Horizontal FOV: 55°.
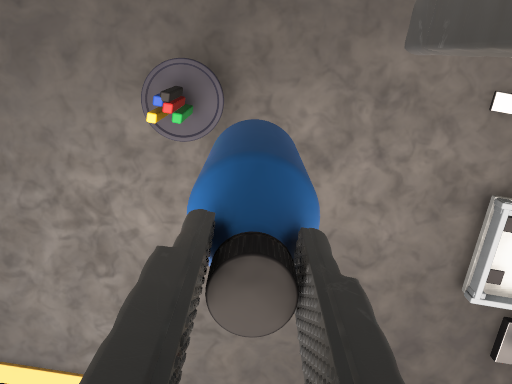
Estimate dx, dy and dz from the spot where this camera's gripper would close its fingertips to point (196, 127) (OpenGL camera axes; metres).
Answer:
(-0.066, 0.096, -0.347)

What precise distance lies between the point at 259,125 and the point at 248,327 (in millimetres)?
187

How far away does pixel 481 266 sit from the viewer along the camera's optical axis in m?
0.680

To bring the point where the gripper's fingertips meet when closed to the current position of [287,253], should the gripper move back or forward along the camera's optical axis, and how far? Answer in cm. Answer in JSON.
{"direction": "back", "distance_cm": 3.0}

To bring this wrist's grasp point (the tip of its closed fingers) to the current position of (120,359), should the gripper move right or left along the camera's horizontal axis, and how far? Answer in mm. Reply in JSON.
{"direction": "left", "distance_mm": 26}

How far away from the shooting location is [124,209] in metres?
0.695

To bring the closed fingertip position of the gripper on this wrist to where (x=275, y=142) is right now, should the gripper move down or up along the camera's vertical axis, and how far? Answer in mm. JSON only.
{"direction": "up", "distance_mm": 51}

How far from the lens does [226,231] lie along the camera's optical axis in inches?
7.79

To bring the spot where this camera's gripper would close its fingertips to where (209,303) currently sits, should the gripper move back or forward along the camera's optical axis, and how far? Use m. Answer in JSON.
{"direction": "back", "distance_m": 0.041}

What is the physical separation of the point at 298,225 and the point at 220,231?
0.116 ft

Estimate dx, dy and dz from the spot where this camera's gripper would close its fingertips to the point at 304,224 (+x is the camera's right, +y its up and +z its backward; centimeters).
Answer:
(2.3, 0.8, -1.3)

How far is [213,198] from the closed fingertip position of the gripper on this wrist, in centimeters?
2.9

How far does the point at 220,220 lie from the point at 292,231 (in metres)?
0.031

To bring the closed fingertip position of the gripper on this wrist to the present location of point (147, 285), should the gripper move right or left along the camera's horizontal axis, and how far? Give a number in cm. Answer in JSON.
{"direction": "left", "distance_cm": 2.8}

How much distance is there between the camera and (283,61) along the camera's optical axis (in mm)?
638

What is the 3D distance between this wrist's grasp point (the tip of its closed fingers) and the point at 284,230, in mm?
16

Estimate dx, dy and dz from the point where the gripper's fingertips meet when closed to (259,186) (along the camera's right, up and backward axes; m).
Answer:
(0.003, 0.025, -0.008)

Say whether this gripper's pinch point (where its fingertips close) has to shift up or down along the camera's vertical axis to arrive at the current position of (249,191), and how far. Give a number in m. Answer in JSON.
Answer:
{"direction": "up", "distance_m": 0.023}

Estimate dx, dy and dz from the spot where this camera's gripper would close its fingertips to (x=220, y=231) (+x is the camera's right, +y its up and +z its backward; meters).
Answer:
(-0.014, 0.006, 0.006)

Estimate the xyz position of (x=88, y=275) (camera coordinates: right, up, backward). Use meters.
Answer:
(-0.247, -0.123, -0.723)
